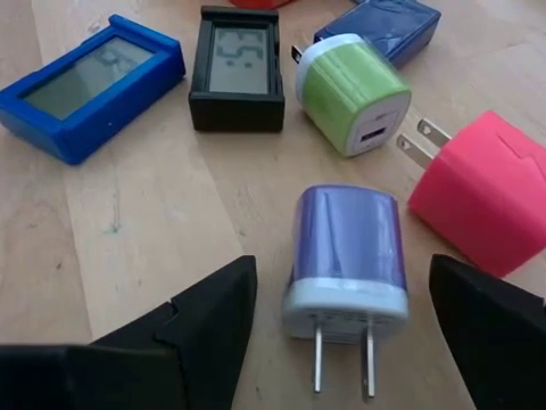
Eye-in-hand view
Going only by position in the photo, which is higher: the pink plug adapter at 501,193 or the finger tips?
the pink plug adapter at 501,193
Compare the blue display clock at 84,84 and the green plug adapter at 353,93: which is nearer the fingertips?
green plug adapter
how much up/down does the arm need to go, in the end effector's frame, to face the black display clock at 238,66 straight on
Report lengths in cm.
up 5.6
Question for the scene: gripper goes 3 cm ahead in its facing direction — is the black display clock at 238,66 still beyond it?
yes
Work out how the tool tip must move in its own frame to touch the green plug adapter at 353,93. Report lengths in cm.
right 0.5, up 4.8, forward 3.3
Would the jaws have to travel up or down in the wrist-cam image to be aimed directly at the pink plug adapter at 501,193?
up
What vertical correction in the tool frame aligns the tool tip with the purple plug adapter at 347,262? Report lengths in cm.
up 1.3
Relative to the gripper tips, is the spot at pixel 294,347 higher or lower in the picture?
lower
